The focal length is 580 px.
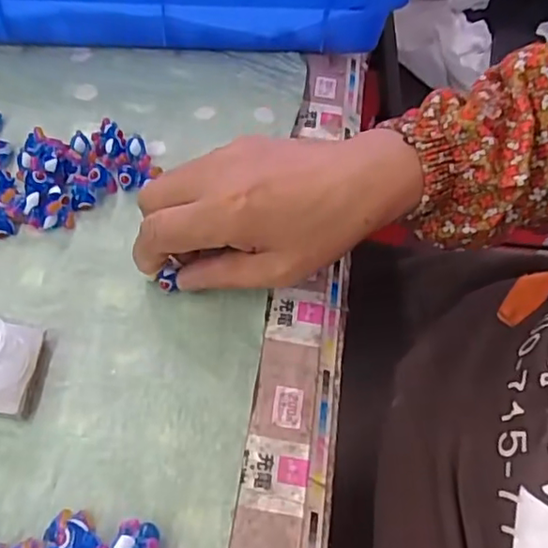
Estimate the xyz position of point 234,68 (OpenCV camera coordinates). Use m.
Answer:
(-0.033, -0.161, 0.457)

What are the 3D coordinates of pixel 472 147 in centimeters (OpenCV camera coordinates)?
(10.5, -6.8, 32.4)

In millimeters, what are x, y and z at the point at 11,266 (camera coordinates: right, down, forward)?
(-165, -4, 350)

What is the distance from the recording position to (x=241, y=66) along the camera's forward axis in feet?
1.510

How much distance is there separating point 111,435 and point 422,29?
775 mm

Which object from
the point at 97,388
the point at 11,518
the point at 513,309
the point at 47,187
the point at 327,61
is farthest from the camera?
the point at 327,61

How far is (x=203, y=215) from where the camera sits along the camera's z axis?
0.296 m

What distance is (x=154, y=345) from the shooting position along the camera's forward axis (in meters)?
0.334

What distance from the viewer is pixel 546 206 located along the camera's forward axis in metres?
0.360

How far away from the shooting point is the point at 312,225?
0.306m

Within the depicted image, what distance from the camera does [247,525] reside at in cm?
29.2

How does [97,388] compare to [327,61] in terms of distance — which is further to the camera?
[327,61]

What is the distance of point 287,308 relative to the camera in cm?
35.9

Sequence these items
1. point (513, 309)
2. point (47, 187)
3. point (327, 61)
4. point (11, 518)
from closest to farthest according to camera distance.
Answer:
point (11, 518)
point (47, 187)
point (513, 309)
point (327, 61)

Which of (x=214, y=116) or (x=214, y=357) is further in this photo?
(x=214, y=116)

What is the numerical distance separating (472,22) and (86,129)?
0.727 meters

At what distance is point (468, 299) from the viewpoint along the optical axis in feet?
1.511

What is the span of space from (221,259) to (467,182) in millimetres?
141

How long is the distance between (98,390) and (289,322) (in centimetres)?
11.9

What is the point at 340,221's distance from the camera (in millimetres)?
309

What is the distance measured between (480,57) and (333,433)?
29.06 inches

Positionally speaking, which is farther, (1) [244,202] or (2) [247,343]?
(2) [247,343]

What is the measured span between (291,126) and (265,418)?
0.223 m
